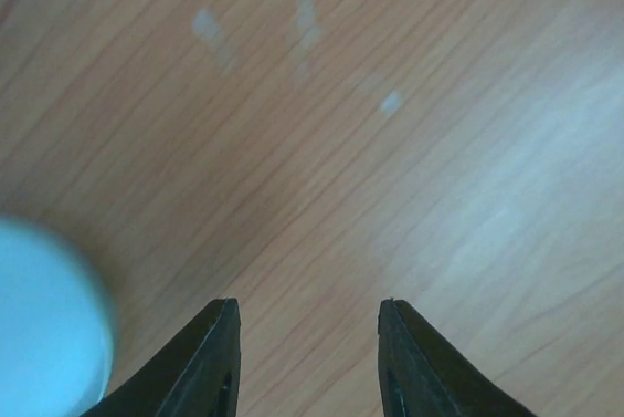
* **the round white lid at pixel <25, 327> along-axis distance ahead of gripper:** 1.4 inches.
* **left-right and up-down from the gripper's centerline to the round white lid at pixel <25, 327>:** 3.8 inches to the left, then 1.4 inches down.
